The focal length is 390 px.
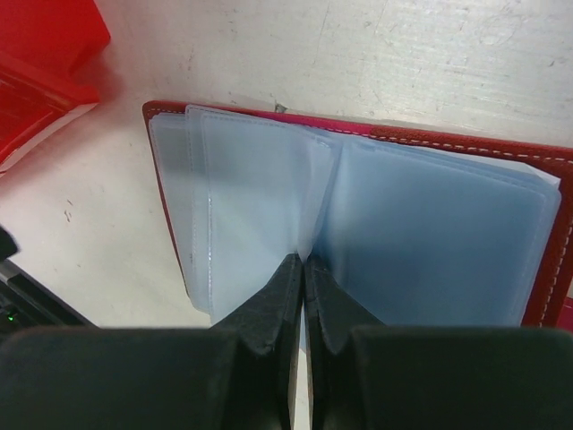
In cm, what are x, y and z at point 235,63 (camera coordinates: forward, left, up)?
(13.5, 1.7, 5.2)

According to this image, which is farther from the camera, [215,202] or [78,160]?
[78,160]

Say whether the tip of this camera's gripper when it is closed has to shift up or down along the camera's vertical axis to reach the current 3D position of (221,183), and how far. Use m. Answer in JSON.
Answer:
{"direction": "up", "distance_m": 0.031}

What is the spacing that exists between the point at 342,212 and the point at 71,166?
0.183m

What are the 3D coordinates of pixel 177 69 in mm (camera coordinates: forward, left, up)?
(152, 42, 56)

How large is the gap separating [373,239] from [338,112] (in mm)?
41

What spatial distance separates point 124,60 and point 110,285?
167 mm

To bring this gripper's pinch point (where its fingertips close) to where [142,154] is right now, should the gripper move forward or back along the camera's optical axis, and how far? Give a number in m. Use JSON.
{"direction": "forward", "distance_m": 0.039}

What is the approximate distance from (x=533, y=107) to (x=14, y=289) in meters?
0.456

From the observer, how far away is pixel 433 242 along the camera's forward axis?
4.33 inches

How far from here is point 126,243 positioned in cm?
23.7

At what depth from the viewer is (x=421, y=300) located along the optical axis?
0.390 feet

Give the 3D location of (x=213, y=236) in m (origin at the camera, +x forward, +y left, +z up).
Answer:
(0.172, 0.031, -0.010)

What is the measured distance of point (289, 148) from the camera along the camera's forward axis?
0.427ft

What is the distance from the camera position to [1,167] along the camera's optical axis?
0.215 metres

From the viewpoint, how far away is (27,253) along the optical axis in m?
0.353

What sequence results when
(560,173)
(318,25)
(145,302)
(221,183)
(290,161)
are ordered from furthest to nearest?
(145,302), (221,183), (290,161), (318,25), (560,173)

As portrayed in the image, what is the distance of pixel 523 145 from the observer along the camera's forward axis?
9.2 cm

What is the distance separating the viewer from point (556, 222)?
9.2cm

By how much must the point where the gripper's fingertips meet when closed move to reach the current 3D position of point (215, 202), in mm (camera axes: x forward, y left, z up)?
(14, 35, 23)

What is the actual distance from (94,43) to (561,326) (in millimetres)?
193

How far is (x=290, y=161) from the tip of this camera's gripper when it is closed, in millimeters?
40

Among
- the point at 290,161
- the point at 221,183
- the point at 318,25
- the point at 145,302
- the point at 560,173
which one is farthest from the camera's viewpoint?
the point at 145,302

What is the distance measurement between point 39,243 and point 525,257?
345 mm

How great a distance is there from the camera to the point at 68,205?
0.856ft
